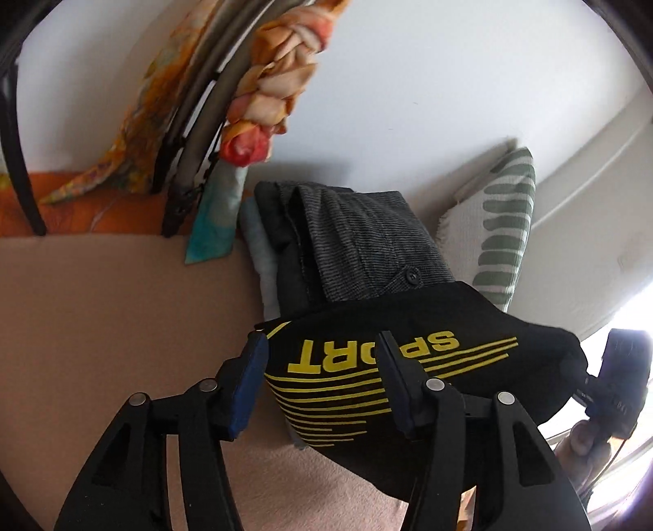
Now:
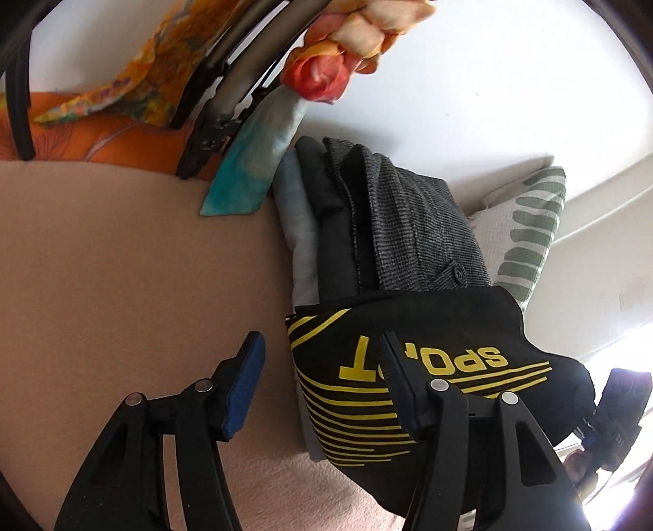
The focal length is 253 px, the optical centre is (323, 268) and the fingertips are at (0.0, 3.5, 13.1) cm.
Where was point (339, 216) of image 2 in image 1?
[289, 249]
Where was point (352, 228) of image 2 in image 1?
[299, 257]
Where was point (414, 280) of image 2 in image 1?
[361, 289]
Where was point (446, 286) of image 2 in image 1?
[399, 289]
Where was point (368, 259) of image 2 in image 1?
[315, 280]
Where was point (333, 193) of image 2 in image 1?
[283, 230]
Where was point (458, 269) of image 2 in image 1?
[411, 272]
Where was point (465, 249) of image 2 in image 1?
[418, 252]
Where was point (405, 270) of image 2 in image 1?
[352, 282]
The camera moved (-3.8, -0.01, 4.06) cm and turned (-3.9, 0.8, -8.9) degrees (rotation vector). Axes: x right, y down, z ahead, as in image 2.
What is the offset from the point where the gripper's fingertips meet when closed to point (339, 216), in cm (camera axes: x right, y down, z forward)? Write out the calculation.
Match in image 1: (289, 249)
Lens distortion: small
With the camera's turn undone = (289, 249) rotated by (3.9, -0.8, 8.9) degrees = (290, 226)
Disparity in x = 290 − 339 = -49 px
Pixels from centre = 290 − 323 = -33 px
Depth = (focal length × move right − pixels from centre × move ahead) ÷ disparity = (253 × (-3.8) − (-33) × 4.06) ÷ (-49) = (-961.4 − (-133.98)) ÷ (-49) = -827.42 ÷ (-49) = 16.9 cm
Right of the camera = (x − centre x) × depth ÷ focal length = (339 − 323) × 16.9 ÷ 253 = 1.1 cm
Down from the camera = (y − centre y) × depth ÷ focal length = (216 − 268) × 16.9 ÷ 253 = -3.5 cm
Offset = (right, down, depth) − fingertips = (1.1, -3.5, 16.9) − (0.0, 3.5, 13.1) = (1.1, -7.0, 3.8) cm
Would the fingertips close on that exact spot? no
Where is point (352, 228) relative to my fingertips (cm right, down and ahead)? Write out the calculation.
Match in image 1: (299, 257)
Lens distortion: small
With the camera's turn undone = (299, 257) rotated by (3.9, -0.8, 8.9) degrees = (299, 236)
Disparity in x = 299 − 352 = -53 px
Pixels from centre = 299 − 323 = -24 px
Depth = (focal length × move right − pixels from centre × move ahead) ÷ disparity = (253 × (-3.8) − (-24) × 4.06) ÷ (-53) = (-961.4 − (-97.44)) ÷ (-53) = -863.96 ÷ (-53) = 16.3 cm
Right of the camera = (x − centre x) × depth ÷ focal length = (352 − 323) × 16.3 ÷ 253 = 1.9 cm
Down from the camera = (y − centre y) × depth ÷ focal length = (228 − 268) × 16.3 ÷ 253 = -2.6 cm
Offset = (right, down, depth) − fingertips = (1.9, -2.6, 16.3) − (0.0, 3.5, 13.1) = (1.9, -6.1, 3.2) cm
Would the fingertips close on that exact spot? no
